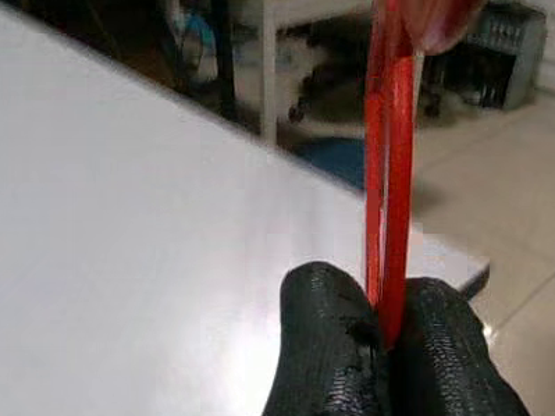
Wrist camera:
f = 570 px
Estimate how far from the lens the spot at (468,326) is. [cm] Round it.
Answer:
8cm.
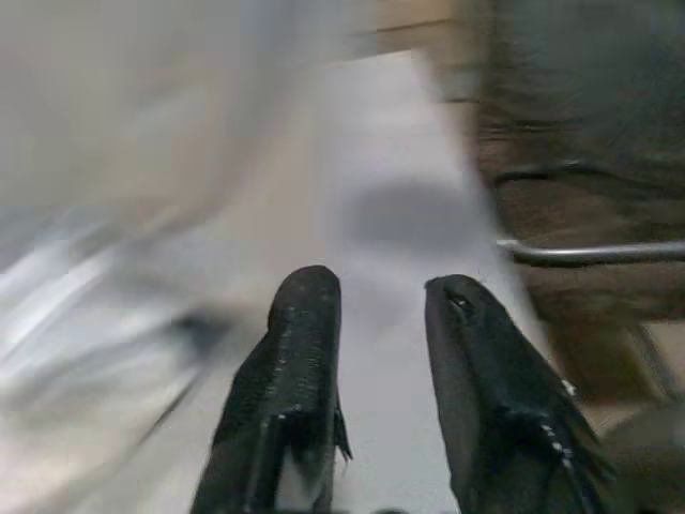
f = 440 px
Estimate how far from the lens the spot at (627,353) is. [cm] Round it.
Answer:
78cm.
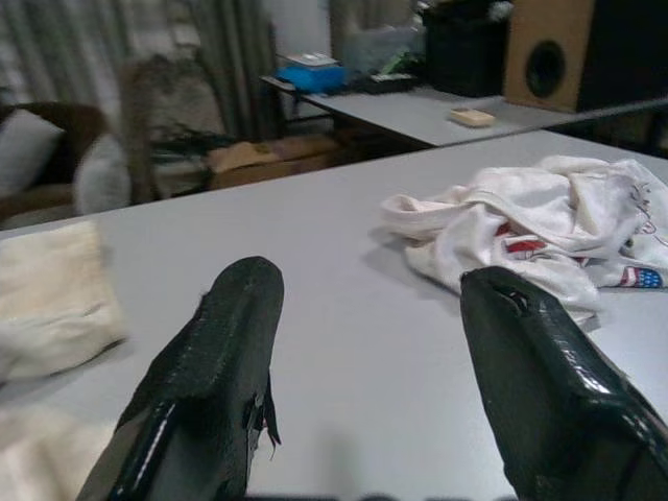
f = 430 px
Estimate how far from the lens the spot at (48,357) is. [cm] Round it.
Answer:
29cm.
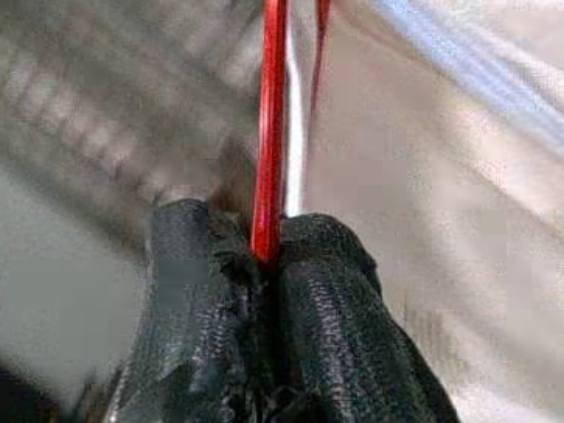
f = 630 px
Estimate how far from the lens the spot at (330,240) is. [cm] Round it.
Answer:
8cm.
